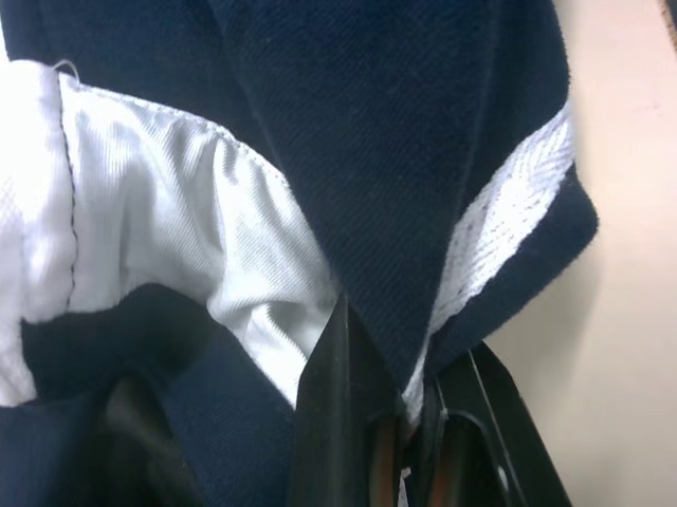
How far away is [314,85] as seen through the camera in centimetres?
6.5

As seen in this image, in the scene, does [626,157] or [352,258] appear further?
[626,157]

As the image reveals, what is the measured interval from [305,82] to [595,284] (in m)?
0.09

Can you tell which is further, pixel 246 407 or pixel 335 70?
pixel 246 407

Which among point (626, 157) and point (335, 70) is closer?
point (335, 70)

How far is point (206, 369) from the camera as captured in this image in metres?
0.10

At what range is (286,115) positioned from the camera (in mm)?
66

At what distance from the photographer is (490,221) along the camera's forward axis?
2.65 inches

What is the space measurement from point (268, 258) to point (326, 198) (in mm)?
28

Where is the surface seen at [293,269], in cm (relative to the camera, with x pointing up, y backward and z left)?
(-0.3, -8.7, 0.9)

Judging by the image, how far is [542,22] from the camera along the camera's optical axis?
0.223 ft

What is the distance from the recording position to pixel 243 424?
0.09 m

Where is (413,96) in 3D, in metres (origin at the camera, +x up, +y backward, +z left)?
(0.024, -0.063, -0.011)

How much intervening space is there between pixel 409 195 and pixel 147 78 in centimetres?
5.8

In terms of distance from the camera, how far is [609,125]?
10.5cm

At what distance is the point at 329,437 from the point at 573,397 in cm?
8.0

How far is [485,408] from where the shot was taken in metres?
0.06

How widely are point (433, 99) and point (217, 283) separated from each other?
60 millimetres

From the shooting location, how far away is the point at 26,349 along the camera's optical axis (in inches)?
3.20

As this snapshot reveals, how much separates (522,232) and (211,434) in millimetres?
78

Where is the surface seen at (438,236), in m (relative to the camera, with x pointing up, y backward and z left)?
(0.003, -0.064, -0.015)
